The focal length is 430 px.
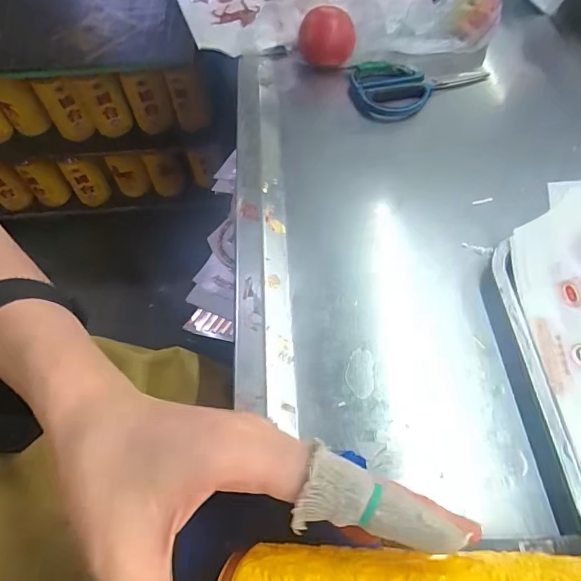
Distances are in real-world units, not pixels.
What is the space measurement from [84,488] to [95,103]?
98.5 cm

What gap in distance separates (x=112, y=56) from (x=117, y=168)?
26.7cm

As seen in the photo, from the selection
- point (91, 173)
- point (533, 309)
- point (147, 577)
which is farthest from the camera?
point (91, 173)

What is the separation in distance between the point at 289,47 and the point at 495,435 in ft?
1.535

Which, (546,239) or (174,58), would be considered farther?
(174,58)

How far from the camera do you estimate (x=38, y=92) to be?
3.012 ft

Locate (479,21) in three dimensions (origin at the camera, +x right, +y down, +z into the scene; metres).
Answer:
(0.239, -0.340, 0.538)

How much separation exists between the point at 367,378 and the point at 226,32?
1.503 ft

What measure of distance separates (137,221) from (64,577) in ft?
3.449

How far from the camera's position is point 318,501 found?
0.502 feet

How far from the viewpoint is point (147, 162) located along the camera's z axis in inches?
41.82

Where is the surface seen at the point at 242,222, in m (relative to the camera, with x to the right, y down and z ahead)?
(-0.043, -0.061, 0.381)

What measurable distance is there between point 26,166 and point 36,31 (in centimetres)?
31.6

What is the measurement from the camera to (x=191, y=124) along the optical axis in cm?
101.6

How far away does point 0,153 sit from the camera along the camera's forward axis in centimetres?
104.3

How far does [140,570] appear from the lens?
0.152 meters

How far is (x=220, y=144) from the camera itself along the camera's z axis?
1037 mm

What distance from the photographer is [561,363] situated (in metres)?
0.314

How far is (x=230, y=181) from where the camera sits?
771 millimetres

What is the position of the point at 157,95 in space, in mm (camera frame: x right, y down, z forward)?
(-294, -430, 939)

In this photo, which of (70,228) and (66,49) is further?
(70,228)

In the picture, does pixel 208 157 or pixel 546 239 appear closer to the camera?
pixel 546 239

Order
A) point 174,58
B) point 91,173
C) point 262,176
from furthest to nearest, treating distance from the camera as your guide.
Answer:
point 91,173 > point 174,58 > point 262,176
